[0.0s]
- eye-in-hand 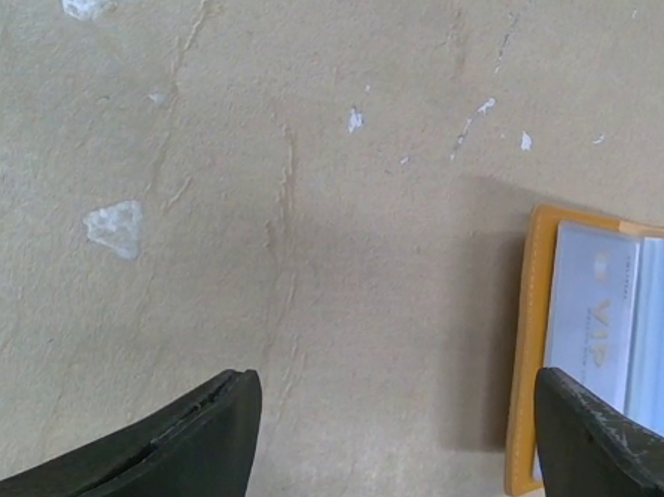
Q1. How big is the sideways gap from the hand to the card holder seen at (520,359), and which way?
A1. 4 cm to the right, approximately.

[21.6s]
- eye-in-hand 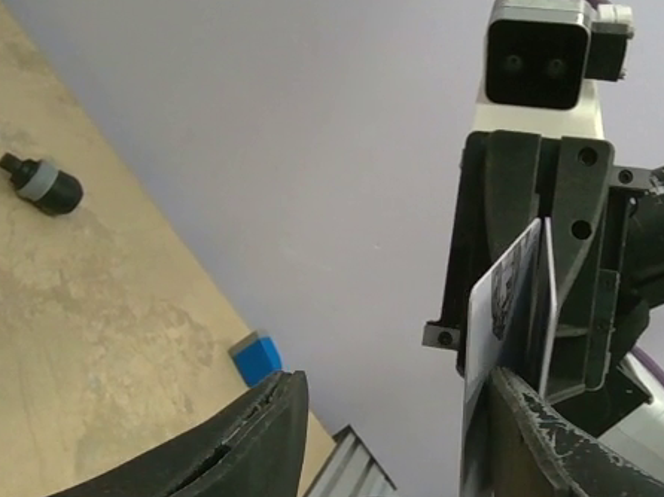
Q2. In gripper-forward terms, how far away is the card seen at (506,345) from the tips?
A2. The card seen at (506,345): 1 cm.

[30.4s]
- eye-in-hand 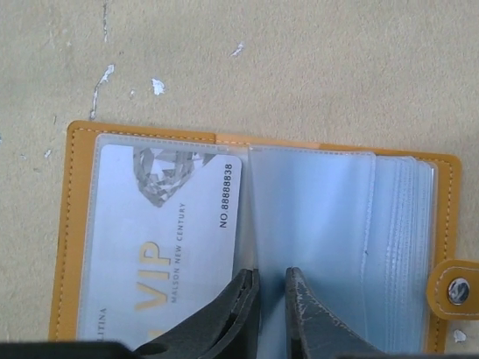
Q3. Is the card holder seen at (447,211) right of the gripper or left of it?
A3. Right, I think.

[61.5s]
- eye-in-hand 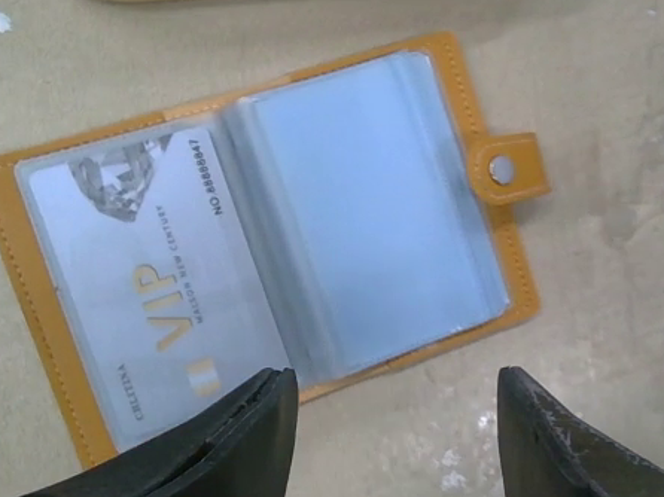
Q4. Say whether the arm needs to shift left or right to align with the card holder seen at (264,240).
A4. Easy: left.

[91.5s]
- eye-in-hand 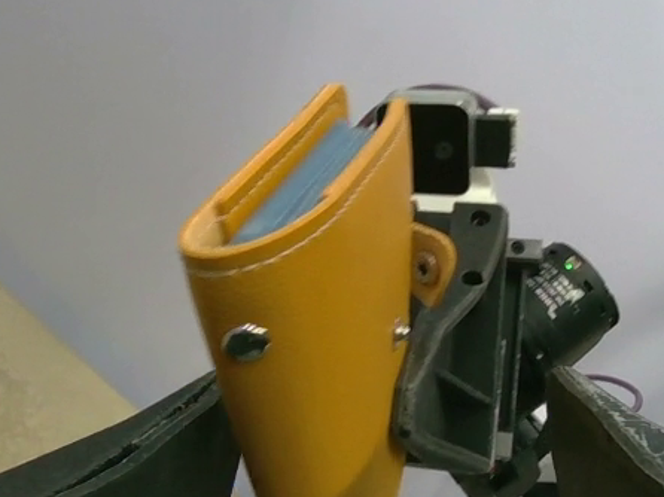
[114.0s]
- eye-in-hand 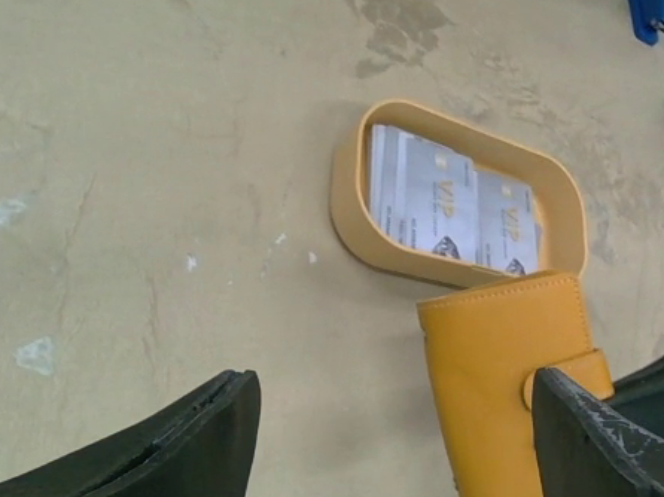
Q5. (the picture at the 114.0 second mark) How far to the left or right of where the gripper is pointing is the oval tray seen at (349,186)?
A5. 4 cm to the left or so.

